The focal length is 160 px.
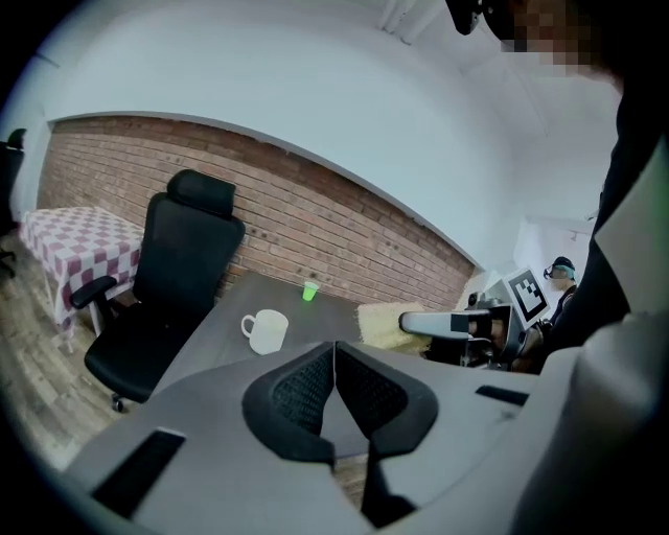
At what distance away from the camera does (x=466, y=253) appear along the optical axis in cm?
113.0

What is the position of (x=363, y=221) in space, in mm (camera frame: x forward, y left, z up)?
(983, -179, 297)

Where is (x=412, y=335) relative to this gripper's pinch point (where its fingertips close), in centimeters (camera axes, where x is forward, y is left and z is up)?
(4.9, -7.9, -2.4)

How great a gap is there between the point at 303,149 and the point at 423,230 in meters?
1.001

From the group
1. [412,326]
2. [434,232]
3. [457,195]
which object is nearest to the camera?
[412,326]

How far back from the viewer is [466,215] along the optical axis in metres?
1.018

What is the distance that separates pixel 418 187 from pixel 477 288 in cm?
131.9

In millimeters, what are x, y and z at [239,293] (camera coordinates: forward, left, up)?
(605, 402, -110)

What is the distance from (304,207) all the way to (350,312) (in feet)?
2.205

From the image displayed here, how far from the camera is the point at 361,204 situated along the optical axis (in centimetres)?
95.0

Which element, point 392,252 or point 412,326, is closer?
point 412,326

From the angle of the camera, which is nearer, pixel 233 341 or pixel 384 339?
pixel 384 339

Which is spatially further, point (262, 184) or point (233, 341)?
point (262, 184)

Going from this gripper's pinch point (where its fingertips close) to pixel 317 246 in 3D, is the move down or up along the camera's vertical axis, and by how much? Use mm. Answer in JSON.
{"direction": "up", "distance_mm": 182}

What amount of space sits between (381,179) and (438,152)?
1.726 ft

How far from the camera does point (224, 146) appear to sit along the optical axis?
2.172 ft

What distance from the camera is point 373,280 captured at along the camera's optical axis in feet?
3.675

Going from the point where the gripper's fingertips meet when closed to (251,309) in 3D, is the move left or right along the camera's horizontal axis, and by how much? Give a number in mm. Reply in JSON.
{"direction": "left", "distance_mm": 321}

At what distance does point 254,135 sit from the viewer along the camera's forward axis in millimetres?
629

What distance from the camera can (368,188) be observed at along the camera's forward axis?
860mm

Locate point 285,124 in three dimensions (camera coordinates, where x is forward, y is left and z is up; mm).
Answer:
(610, 245, 709)

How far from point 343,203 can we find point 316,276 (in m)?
0.487

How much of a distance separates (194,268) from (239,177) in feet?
1.789

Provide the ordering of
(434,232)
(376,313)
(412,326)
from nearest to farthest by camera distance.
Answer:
(412,326), (376,313), (434,232)

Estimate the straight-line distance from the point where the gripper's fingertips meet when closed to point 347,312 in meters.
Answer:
0.804

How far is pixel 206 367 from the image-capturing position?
0.256 metres

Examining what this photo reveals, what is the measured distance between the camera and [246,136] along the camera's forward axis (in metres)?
0.676
